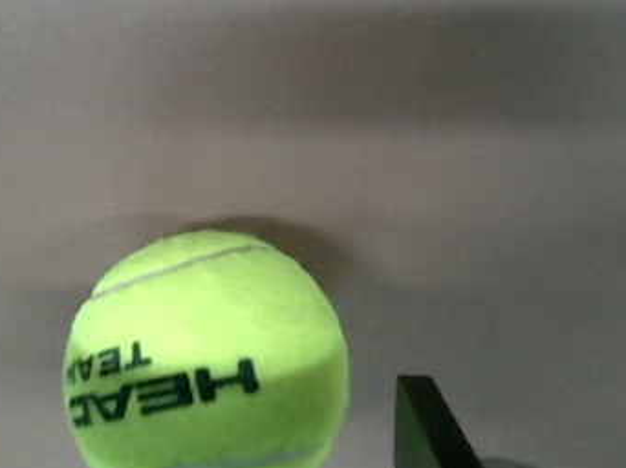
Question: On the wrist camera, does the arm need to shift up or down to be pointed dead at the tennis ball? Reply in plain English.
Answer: Direction: up.

